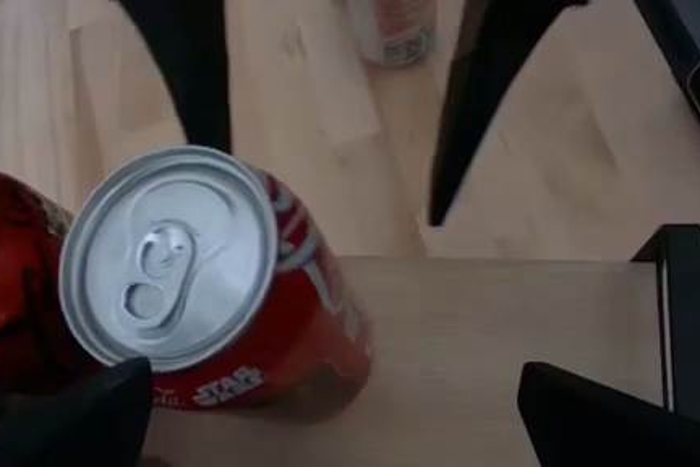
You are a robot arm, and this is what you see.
1. A person stands opposite the camera, facing it. Is 'reach right from the silver can at (407, 33)' the right advice for getting the red Coca-Cola can at (204, 289)?
yes
2. If this were one lens of a stereo pair, which would show the smaller disparity between left and right images: the silver can at (407, 33) or the red Coca-Cola can at (204, 289)?
the silver can
3. To place a cup beside the red Coca-Cola can at (204, 289) on the side away from the silver can at (407, 33), should it go right or left of the red Coca-Cola can at (204, 289) in the image?
left
4. If the silver can at (407, 33) were picked up and set down right beside the red Coca-Cola can at (204, 289), would it have moved mostly away from the camera or toward the camera?
toward the camera
